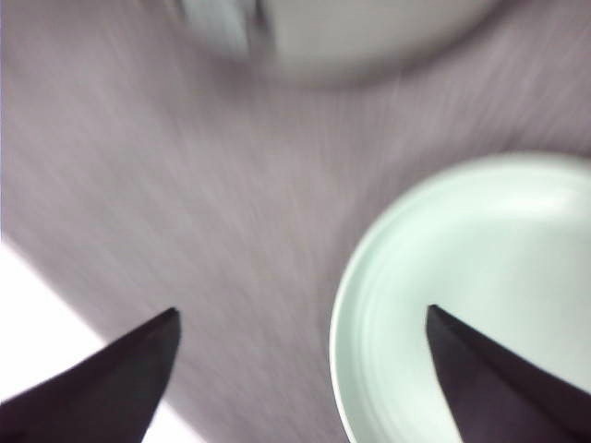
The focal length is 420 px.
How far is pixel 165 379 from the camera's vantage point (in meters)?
0.104

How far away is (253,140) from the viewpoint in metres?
0.289

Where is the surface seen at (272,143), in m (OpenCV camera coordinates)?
(-0.021, -0.053, 0.286)

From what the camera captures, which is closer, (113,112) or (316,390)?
(316,390)

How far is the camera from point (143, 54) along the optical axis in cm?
31.6

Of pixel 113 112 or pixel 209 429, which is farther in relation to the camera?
pixel 113 112

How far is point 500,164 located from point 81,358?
29.4 cm

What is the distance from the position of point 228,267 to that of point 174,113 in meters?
0.120

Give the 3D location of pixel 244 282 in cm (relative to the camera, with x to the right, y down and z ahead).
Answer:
(-3.9, 4.1, 27.4)

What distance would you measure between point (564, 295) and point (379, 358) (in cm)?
10.8

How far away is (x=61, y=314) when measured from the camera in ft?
0.966

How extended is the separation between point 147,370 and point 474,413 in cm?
7.2

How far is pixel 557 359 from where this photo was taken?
8.95 inches

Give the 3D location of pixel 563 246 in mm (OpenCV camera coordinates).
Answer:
(145, 15, 234)

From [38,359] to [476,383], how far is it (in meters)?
0.307

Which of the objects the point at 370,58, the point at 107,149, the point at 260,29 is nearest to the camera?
the point at 260,29

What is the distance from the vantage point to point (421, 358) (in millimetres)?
240

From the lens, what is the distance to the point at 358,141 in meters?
0.275

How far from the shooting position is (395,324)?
24.5cm

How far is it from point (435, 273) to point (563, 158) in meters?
0.104

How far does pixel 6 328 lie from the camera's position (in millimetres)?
301

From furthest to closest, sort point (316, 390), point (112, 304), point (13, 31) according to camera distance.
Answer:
1. point (13, 31)
2. point (112, 304)
3. point (316, 390)

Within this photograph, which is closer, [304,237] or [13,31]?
[304,237]
